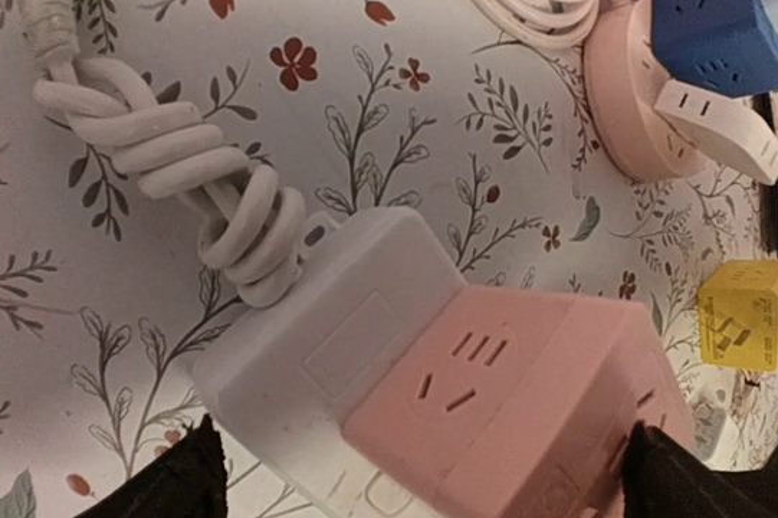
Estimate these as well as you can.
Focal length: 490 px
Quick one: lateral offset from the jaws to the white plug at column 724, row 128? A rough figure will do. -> right: 5in
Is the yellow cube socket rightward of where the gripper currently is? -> yes
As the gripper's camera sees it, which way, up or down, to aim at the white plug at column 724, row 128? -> up
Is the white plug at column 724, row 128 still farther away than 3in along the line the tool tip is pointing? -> yes
